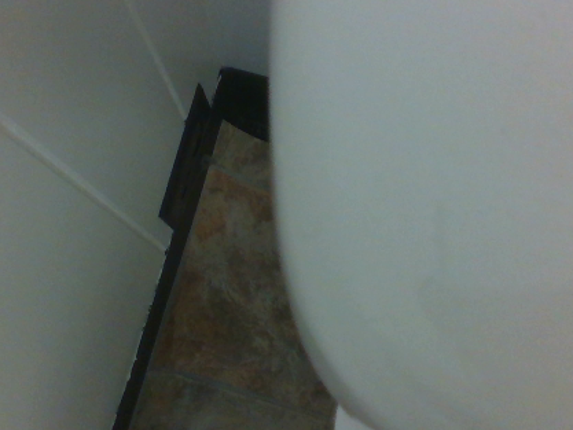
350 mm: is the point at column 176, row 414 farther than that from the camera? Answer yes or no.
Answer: yes
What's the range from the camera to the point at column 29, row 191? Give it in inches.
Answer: roughly 15.3 in
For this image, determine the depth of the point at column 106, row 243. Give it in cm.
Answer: roughly 53.9 cm
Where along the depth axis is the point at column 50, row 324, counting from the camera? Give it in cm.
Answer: roughly 47.2 cm
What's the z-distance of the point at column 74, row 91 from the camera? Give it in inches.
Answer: roughly 16.2 in
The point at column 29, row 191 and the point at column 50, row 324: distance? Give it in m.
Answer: roughly 0.112 m
